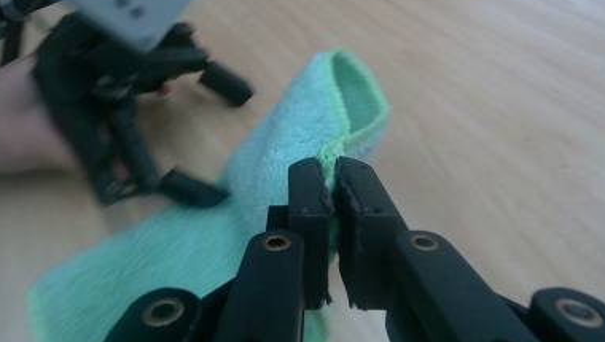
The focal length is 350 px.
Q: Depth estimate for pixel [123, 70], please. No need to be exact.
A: Estimated at 19 centimetres.
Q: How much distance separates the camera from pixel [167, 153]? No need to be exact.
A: Depth: 26 centimetres.
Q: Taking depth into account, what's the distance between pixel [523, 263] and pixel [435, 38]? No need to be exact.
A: Roughly 21 centimetres in a straight line.
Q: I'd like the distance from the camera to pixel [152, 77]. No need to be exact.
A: Pixel [152, 77] sits about 22 centimetres away.
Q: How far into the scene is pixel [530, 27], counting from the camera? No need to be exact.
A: Around 32 centimetres.
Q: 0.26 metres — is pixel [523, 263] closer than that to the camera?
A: Yes
